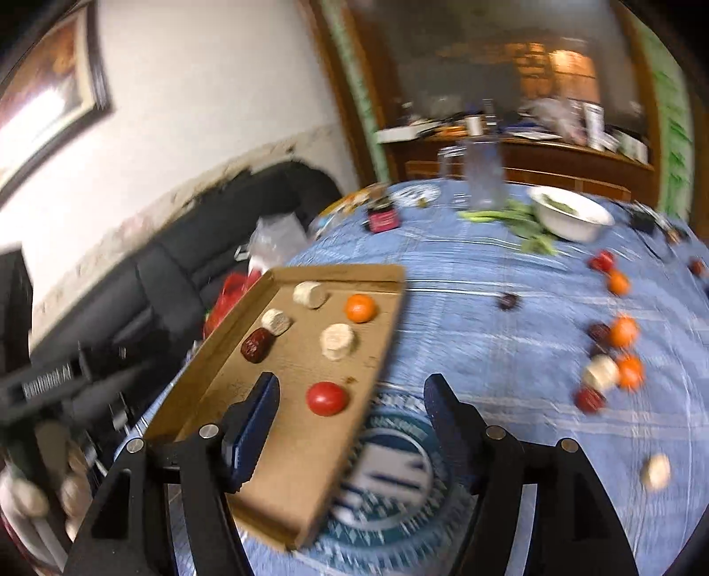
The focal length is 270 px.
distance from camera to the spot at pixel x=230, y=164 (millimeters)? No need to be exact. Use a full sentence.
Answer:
The range from the camera to the spot at pixel x=230, y=164 is 1145 mm.
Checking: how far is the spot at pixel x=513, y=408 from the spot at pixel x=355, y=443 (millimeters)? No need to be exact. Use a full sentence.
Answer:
The Euclidean distance from the spot at pixel x=513, y=408 to the spot at pixel x=355, y=443 measures 132 mm.
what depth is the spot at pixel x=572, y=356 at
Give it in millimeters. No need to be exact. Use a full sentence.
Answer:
The spot at pixel x=572, y=356 has a depth from the camera of 190 mm.
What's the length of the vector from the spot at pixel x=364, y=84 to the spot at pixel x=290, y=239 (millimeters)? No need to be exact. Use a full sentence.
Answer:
The Euclidean distance from the spot at pixel x=364, y=84 to the spot at pixel x=290, y=239 measures 899 mm.
